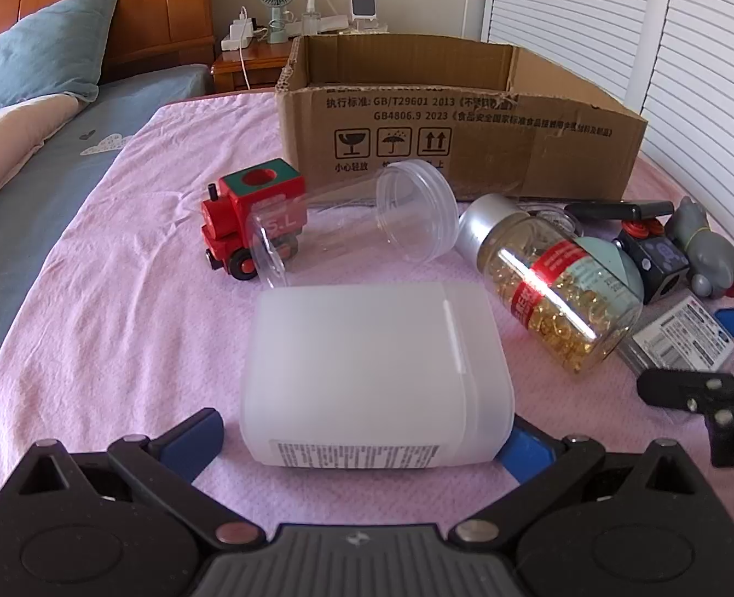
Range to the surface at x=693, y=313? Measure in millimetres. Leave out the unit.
180
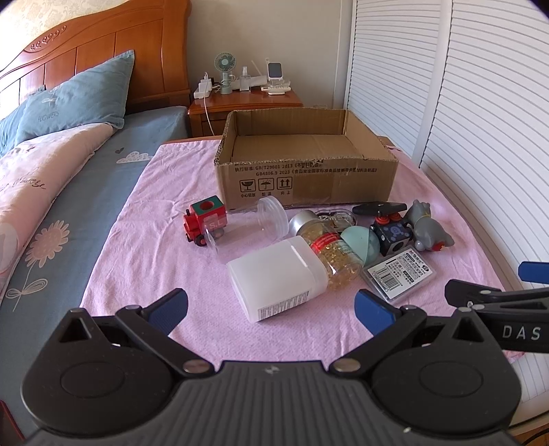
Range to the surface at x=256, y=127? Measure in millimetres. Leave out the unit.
503
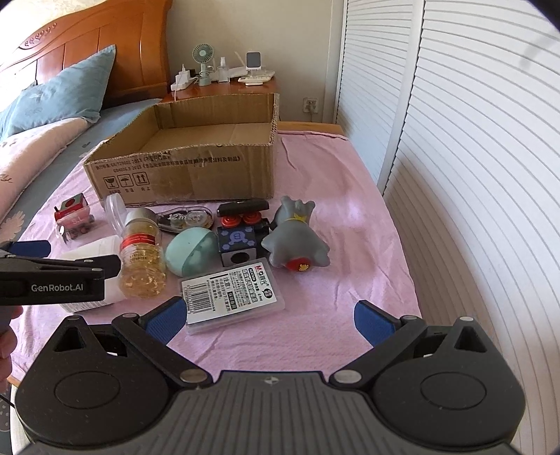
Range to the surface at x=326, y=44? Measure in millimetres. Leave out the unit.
1011
